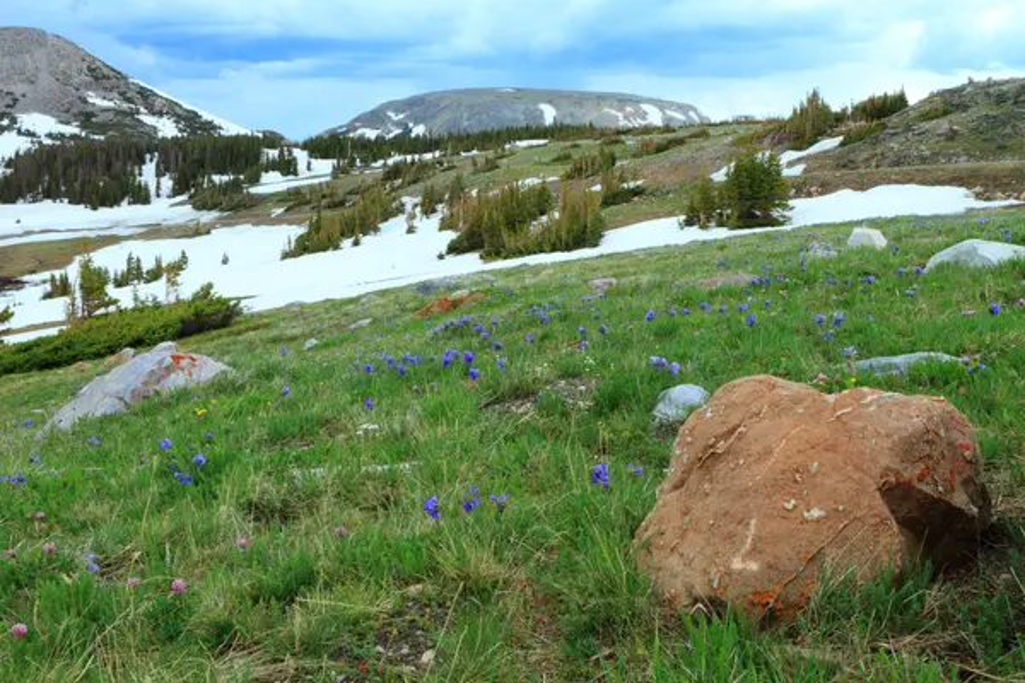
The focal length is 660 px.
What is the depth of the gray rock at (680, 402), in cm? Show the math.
Endpoints: (653, 422), (698, 385)
Physical size ≈ 38.7 cm
Size in the image = sqrt((698 - 653)^2 + (422 - 385)^2) = 58 px
Distance = focal length * physical size / size in the image = 660 * 38.7 / 58 = 440.4 cm
